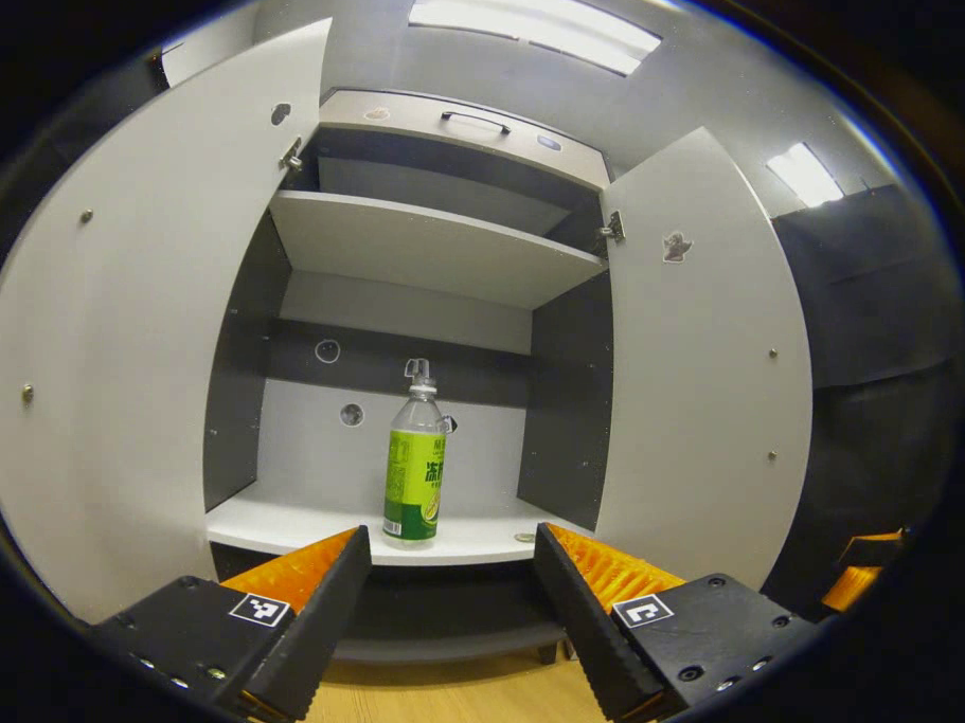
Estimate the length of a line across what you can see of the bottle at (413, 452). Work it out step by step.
Physical size ≈ 5.8 cm
Endpoints: (389, 448), (444, 458)
Apparent size = √((444 - 389)² + (458 - 448)²) = 56 px
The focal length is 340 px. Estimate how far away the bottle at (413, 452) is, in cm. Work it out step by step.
Distance = focal length · physical size / apparent size = 340 · 5.8 / 56 = 35.2 cm
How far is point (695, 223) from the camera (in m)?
0.272
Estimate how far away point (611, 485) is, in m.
0.371
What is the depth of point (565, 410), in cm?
51.4
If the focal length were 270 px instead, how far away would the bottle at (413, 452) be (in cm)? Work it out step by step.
Distance = focal length · physical size / apparent size = 270 · 5.8 / 56 = 28.0 cm
